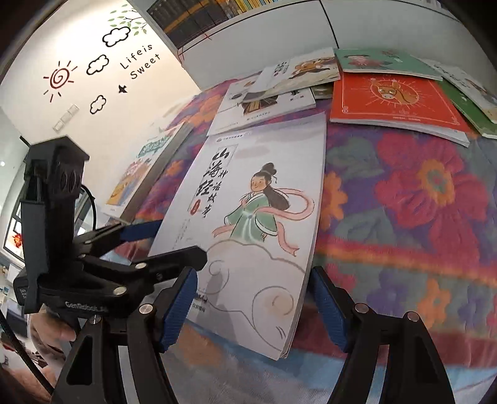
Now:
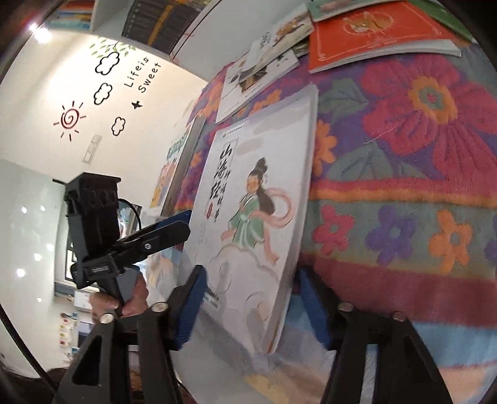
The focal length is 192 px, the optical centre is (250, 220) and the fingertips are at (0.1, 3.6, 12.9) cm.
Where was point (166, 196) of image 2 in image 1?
[130, 197]
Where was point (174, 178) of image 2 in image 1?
[145, 180]
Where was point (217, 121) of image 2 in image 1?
[208, 134]
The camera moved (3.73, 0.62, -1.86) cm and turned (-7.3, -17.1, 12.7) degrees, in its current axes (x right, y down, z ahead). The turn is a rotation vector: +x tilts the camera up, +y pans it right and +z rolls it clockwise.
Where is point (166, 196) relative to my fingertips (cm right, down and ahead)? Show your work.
In image 1: (130, 197)
Lens distortion: too large to triangulate
Depth by eye ~ 31.3 cm
Right of the camera ~ -15.0 cm
Down from the camera ~ -4.2 cm
From the fingertips = (right, down, depth) - fingertips = (-15.0, -4.2, 31.3) - (0.1, 3.6, 12.9) = (-15.1, -7.8, 18.4) cm
Between the fingers? no
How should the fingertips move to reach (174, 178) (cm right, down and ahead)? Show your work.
In image 1: (145, 180)
Lens distortion: too large to triangulate
Depth by eye ~ 31.7 cm
Right of the camera ~ -13.6 cm
Down from the camera ~ -7.4 cm
From the fingertips = (right, down, depth) - fingertips = (-13.6, -7.4, 31.7) - (0.1, 3.6, 12.9) = (-13.7, -11.0, 18.8) cm
Between the fingers? no
